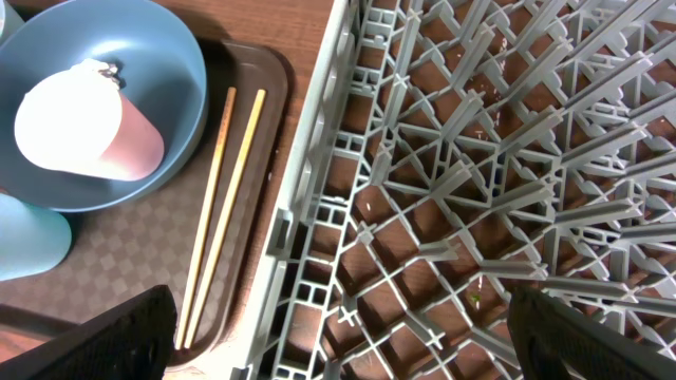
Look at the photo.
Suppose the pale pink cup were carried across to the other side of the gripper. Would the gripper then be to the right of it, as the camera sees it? No
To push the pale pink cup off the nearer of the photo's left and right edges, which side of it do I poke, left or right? Right
